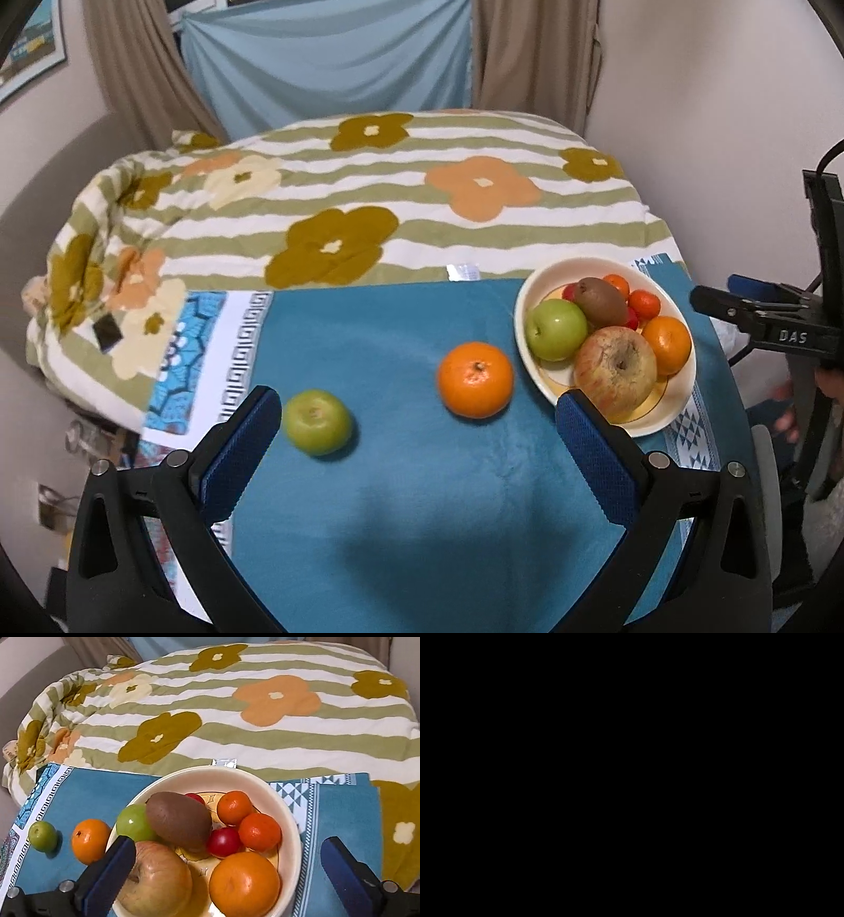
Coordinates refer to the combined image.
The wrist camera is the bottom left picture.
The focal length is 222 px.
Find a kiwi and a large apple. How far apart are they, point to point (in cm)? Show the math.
Kiwi: pixel (179, 820), depth ≈ 18.3 cm
Large apple: pixel (154, 885), depth ≈ 14.5 cm
Offset across the image ≈ 4.6 cm
Depth offset = 18.3 − 14.5 = 3.8 cm
Distance = √(offset across the image² + depth offset²) = √(4.6² + 3.8²) = 6.0 cm
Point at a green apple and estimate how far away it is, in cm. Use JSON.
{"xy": [132, 822], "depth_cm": 20.0}
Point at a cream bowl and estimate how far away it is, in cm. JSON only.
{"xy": [291, 818], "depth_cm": 19.0}
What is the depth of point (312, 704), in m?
0.618
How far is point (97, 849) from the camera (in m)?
0.212
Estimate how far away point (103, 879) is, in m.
0.072
